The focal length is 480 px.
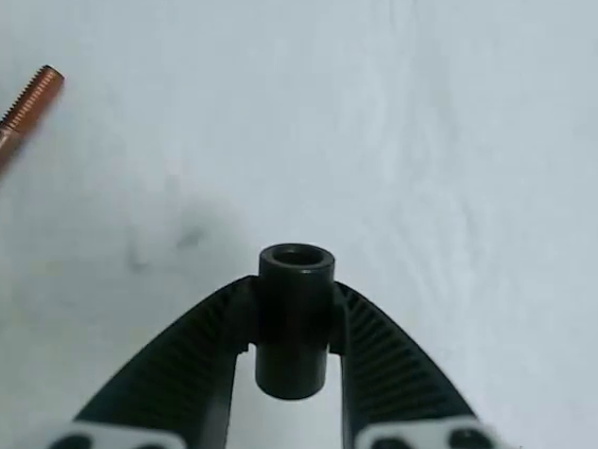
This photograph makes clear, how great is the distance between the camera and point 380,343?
10.6 cm

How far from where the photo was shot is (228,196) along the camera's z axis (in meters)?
0.18

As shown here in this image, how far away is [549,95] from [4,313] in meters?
0.22

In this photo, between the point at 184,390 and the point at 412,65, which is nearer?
the point at 184,390

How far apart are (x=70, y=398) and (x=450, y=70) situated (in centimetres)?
18.5

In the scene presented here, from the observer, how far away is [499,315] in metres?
0.17

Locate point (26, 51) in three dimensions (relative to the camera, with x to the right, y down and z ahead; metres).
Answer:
(-0.108, -0.069, 0.192)

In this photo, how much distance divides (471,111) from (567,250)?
0.06 meters

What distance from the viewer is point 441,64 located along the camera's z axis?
0.18m

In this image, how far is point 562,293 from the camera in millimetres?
169

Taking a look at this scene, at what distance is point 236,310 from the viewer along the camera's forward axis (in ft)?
0.38

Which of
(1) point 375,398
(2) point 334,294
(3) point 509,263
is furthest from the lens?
(3) point 509,263

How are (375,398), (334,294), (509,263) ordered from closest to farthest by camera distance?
1. (375,398)
2. (334,294)
3. (509,263)

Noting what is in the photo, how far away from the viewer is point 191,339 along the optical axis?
10.5cm

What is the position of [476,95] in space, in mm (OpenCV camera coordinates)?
(67, -48, 178)

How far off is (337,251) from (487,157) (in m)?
0.07

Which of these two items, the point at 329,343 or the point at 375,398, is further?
the point at 329,343

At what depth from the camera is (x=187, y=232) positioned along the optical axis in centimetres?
18.0

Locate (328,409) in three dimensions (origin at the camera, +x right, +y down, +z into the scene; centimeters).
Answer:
(1.1, 6.6, 17.0)

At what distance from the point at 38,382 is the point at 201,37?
14.3 cm

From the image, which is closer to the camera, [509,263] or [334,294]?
[334,294]

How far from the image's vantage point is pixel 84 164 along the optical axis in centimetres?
18.5

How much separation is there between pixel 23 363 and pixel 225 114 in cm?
11.8
